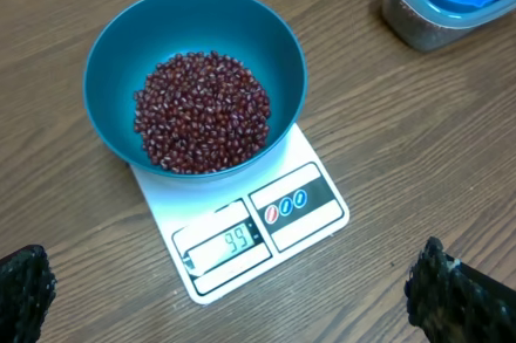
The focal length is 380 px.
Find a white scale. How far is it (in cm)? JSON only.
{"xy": [240, 220], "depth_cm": 32.7}
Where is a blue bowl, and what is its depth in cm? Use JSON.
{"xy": [196, 19], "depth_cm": 34.7}
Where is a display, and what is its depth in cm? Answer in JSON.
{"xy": [230, 242], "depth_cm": 32.0}
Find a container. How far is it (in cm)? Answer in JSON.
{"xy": [428, 26], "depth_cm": 37.5}
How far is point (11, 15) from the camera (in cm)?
44.3
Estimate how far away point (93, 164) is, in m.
0.37
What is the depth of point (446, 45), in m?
0.43
